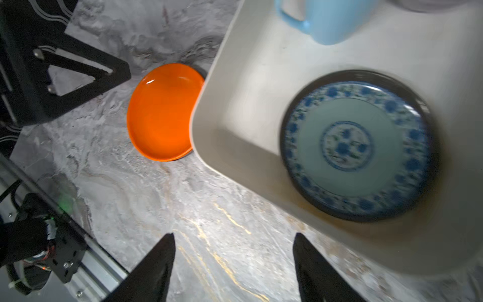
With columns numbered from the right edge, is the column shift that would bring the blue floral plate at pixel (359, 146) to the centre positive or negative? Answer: positive
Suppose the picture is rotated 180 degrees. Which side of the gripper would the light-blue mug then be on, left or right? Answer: left
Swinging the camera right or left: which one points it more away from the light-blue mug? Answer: left
